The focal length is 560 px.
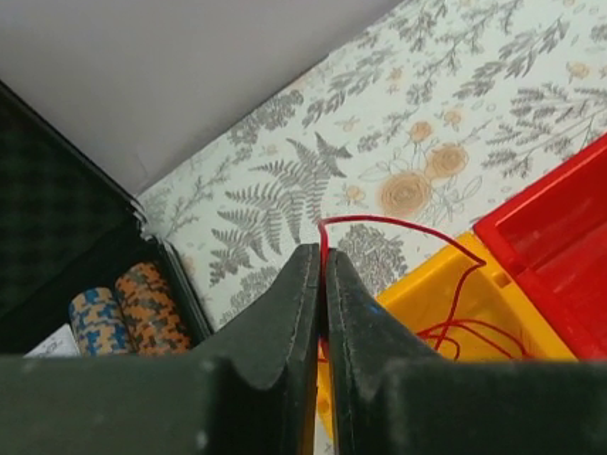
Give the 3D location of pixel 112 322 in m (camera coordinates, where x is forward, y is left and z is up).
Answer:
(0.428, 0.142, -0.071)

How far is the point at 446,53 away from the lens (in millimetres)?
463

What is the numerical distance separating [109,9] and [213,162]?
0.533 feet

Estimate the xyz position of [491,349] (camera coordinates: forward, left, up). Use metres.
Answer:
(0.324, -0.110, -0.071)

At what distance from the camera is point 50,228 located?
17.68 inches

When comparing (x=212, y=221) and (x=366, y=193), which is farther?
(x=212, y=221)

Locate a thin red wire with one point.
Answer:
(406, 224)

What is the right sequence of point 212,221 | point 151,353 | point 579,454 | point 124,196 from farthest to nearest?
point 212,221, point 124,196, point 151,353, point 579,454

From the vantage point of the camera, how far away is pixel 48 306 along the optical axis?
0.472 m

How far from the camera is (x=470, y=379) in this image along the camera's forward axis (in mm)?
34

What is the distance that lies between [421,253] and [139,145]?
277 mm

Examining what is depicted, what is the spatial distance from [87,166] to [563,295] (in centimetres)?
34.9

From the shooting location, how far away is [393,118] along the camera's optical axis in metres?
0.455

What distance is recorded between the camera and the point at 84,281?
1.533ft

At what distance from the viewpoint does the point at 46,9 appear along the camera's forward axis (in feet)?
1.289

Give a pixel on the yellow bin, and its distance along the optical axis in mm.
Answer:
(542, 332), 259 mm

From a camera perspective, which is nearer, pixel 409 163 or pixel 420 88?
pixel 409 163

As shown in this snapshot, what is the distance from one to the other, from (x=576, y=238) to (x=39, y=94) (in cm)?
40.2

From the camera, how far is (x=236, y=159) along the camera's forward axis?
51.2 centimetres
